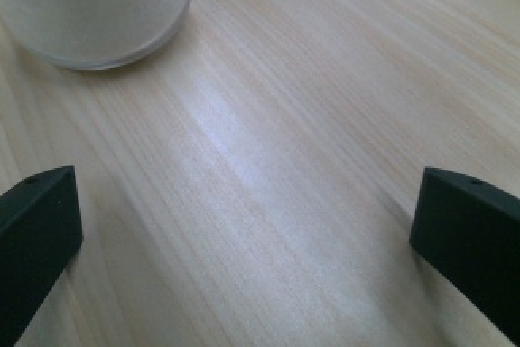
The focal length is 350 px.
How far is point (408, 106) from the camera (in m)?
0.170
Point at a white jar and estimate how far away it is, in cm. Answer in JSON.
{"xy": [91, 16], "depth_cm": 14.4}
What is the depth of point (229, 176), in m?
0.151
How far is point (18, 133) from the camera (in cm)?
16.0
